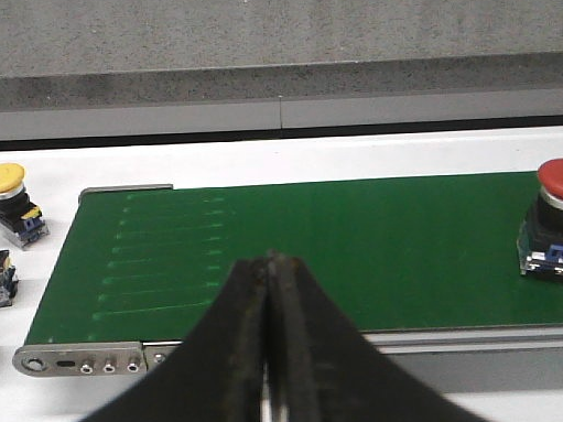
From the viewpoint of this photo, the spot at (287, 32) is 24.2 in away.
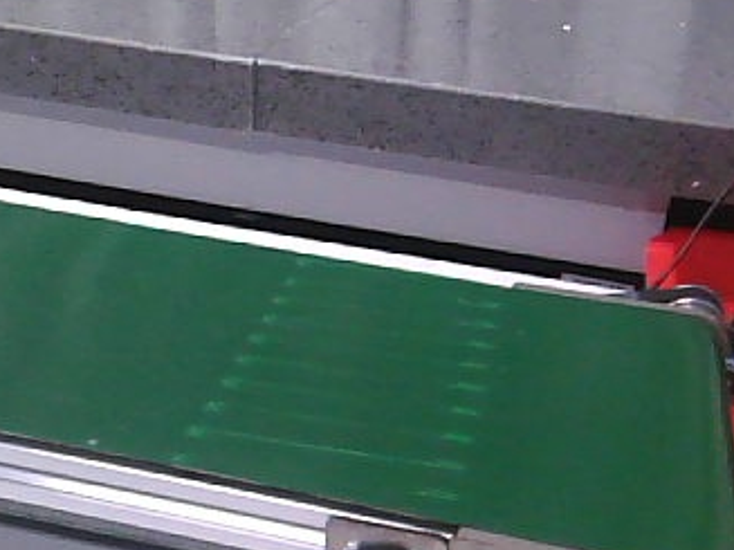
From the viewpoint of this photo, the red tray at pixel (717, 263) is 22.3 in away.
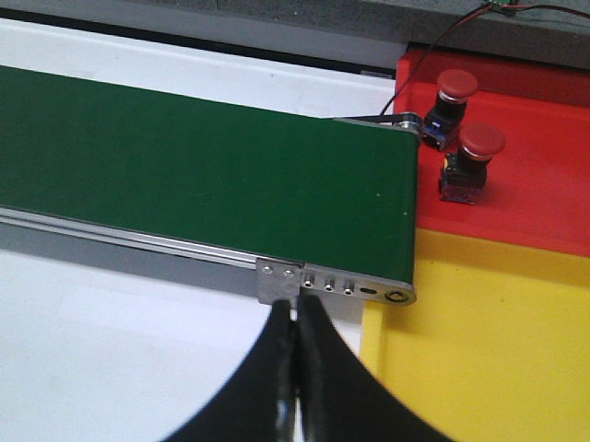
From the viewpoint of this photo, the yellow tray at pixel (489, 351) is 14.0 in away.
